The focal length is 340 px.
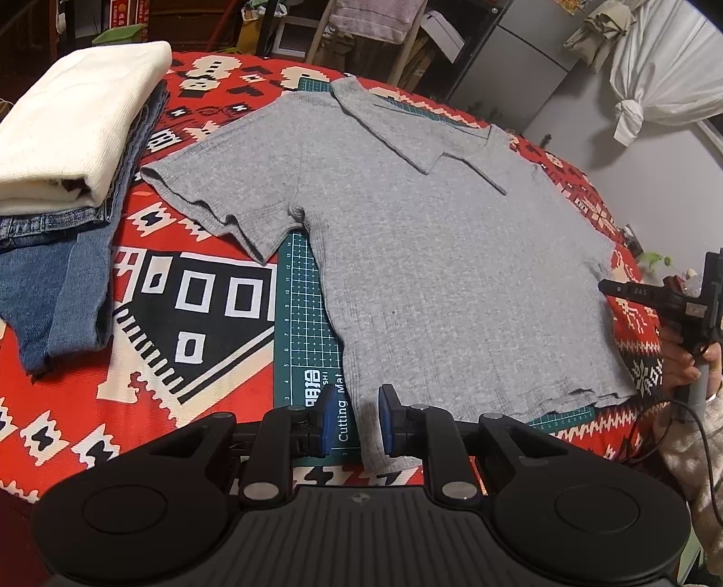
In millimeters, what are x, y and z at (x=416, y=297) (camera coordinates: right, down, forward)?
(41, -12, 251)

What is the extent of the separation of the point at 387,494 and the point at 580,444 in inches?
11.32

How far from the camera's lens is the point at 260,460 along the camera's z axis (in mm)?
72

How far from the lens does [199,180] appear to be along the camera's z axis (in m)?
0.23

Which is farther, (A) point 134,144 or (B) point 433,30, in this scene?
(B) point 433,30

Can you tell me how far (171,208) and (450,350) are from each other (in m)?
0.24

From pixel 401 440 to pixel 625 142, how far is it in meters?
1.60

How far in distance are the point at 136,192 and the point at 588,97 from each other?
1923 millimetres

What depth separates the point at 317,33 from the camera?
901mm

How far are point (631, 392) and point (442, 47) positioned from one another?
1.61 m

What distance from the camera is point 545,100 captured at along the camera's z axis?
4.469ft

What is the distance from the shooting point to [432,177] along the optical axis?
33.6cm

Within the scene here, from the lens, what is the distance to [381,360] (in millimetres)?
216

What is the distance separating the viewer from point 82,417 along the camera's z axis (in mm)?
137

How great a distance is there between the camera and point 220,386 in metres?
0.18

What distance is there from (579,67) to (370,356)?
2.00 m

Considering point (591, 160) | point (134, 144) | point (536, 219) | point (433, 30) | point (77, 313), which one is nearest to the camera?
point (77, 313)

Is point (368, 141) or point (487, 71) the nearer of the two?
point (368, 141)

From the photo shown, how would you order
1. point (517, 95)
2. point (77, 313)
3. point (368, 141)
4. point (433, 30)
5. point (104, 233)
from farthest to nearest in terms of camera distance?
point (517, 95), point (433, 30), point (368, 141), point (104, 233), point (77, 313)

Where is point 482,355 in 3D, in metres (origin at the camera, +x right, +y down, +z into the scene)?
(0.094, 0.032, 0.249)

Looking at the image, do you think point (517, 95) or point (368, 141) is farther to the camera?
point (517, 95)

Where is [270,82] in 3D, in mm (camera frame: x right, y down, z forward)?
(-116, -296, 342)

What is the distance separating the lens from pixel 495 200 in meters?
0.36
